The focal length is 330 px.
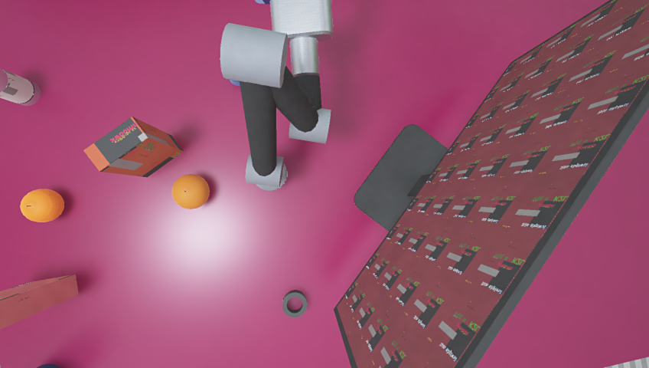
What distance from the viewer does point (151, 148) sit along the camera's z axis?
0.554m

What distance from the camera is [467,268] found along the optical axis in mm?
316

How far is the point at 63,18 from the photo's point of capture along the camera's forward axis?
0.660m

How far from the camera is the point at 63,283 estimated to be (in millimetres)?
609

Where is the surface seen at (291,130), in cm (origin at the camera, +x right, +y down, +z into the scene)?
(-4.9, -8.0, 48.8)

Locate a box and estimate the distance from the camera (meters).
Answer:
[133, 149], 0.514 meters

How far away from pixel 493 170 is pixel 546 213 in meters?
0.140

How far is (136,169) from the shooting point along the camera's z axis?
23.14 inches

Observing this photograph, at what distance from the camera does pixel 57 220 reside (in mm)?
645

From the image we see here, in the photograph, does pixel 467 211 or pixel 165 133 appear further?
pixel 165 133

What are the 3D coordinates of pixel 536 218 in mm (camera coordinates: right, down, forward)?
(180, 30, 276)

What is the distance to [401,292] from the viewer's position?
40.3 centimetres

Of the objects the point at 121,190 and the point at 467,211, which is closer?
the point at 467,211

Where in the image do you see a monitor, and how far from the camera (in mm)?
(493,195), 363 mm

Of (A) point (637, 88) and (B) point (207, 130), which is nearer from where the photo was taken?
(A) point (637, 88)

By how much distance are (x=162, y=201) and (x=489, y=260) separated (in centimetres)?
60.4

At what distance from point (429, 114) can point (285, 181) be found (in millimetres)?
347

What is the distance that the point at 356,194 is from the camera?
2.246 ft

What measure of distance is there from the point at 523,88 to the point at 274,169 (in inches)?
15.89
